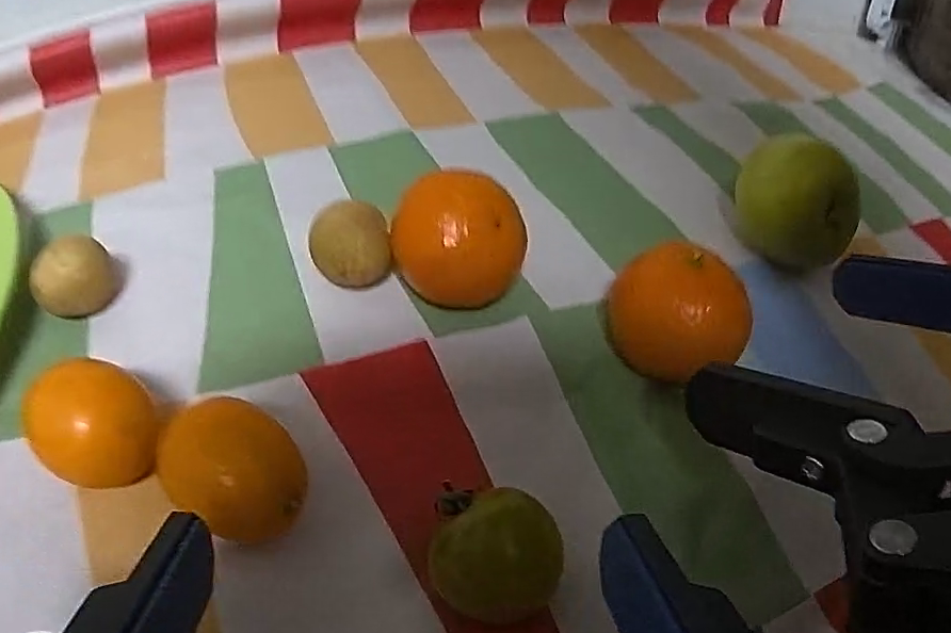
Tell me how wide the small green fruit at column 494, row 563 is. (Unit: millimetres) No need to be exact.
About 28 mm.
